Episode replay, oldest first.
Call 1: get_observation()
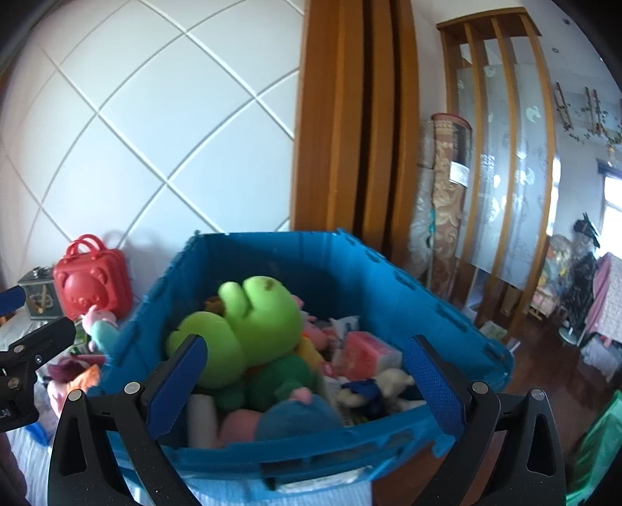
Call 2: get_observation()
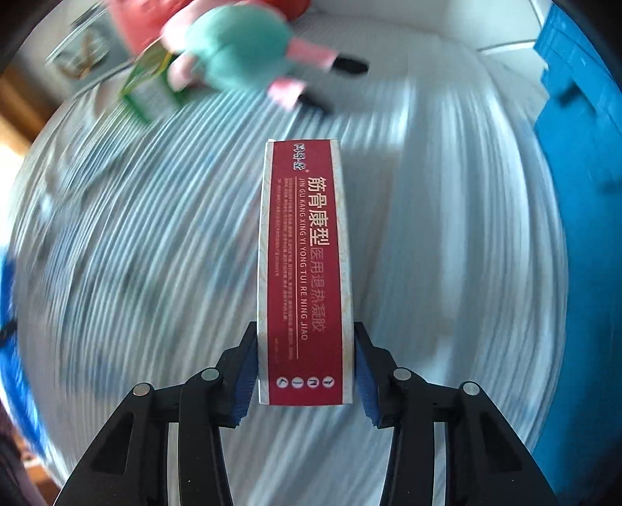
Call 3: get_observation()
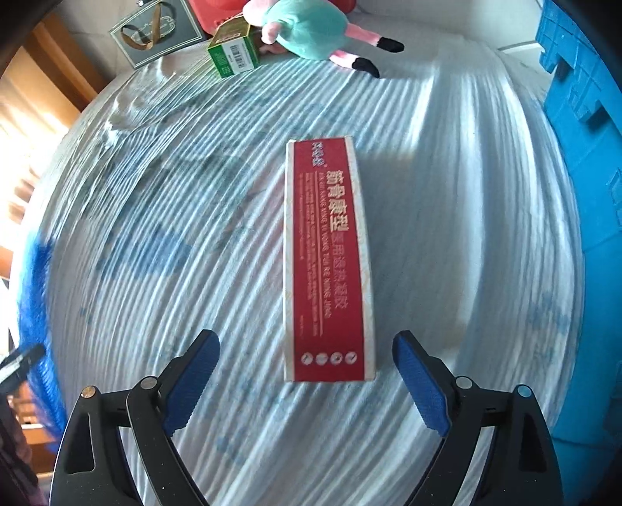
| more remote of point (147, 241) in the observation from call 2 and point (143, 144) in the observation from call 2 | Point (143, 144) in the observation from call 2 |
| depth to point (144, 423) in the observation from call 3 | 47 millimeters |
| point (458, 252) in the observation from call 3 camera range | 139 millimeters |
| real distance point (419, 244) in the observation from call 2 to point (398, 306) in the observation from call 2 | 39 millimeters |
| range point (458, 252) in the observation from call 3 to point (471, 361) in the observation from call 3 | 74 millimeters |
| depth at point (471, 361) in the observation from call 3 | 119 millimeters |
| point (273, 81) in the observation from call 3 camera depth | 217 millimeters |
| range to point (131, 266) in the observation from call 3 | 175 millimeters |
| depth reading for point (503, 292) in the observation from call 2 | 120 millimeters |
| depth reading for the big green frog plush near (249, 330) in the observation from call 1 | 307 millimeters |
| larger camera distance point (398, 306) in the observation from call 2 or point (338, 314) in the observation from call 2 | Point (398, 306) in the observation from call 2 |
